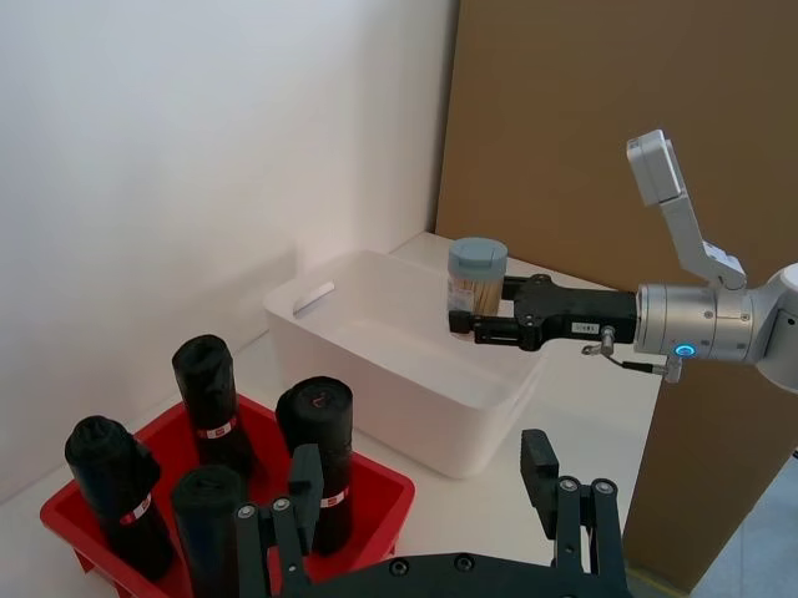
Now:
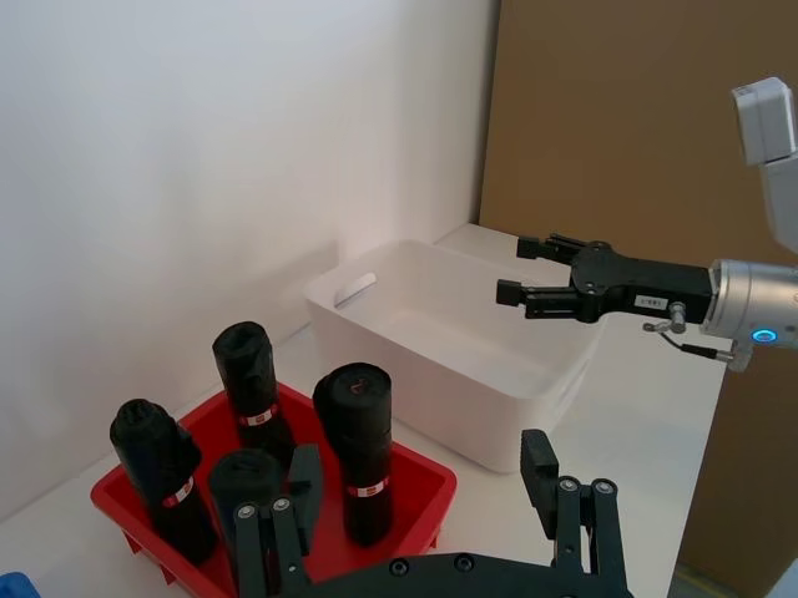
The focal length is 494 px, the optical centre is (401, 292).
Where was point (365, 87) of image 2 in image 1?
[326, 100]
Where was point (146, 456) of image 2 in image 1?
[104, 474]
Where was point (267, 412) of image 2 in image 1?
[227, 425]
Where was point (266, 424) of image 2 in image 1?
[225, 436]
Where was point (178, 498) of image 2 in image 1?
[136, 515]
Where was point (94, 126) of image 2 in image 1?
[47, 135]
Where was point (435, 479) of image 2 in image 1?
[395, 487]
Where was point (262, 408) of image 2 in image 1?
[222, 421]
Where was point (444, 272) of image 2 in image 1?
[402, 282]
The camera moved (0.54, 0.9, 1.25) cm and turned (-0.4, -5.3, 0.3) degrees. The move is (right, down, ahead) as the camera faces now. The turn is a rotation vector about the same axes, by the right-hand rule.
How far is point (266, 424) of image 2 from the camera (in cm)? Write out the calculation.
In image 1: (225, 436)
Lens distortion: small
Corrected for the turn = (225, 436) rotated by (0.4, 5.3, -0.3) degrees = (276, 429)
Parallax in x = 276 - 266 = 10 px
Pixels from centre = 276 - 401 = -125 px
Depth = (focal length * move right - pixels from centre * move ahead) / parallax = (494 * 0.54 - (-125) * 1.25) / 10 = (266.76 - (-156.25)) / 10 = 423.01 / 10 = 42.3 cm
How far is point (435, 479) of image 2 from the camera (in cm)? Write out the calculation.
In image 1: (395, 487)
Lens distortion: small
Corrected for the turn = (395, 487) rotated by (0.4, 5.3, -0.3) degrees = (442, 484)
Parallax in x = 442 - 435 = 7 px, too small to triangulate
Depth ≈ 40.0 cm
